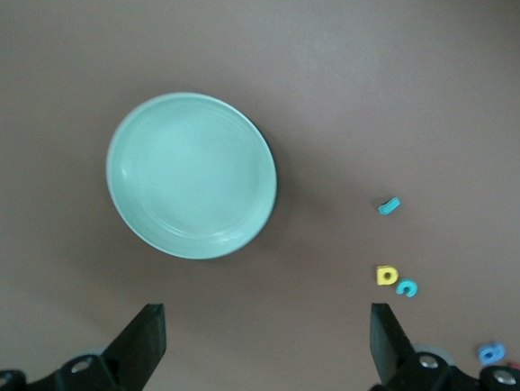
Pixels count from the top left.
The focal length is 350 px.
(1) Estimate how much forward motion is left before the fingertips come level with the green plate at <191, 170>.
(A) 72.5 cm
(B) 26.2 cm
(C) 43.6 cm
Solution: B
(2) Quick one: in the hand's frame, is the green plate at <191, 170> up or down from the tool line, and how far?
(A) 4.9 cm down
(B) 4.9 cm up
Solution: B
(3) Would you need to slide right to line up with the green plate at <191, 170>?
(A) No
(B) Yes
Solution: A
